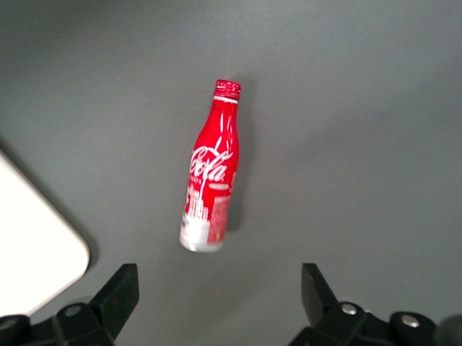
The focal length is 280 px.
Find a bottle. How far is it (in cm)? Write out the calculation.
Location: (215, 151)
Edge pixels: (198, 250), (229, 80)
Apparent size = sqrt((229 - 198)^2 + (250 - 80)^2) = 173 px
True size: about 18.6 cm
Depth = focal length * true size / apparent size = 280 * 18.6 / 173 = 30.1 cm
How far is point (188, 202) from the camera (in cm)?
30.5
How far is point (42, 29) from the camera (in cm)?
30.7
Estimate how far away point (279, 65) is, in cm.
31.8
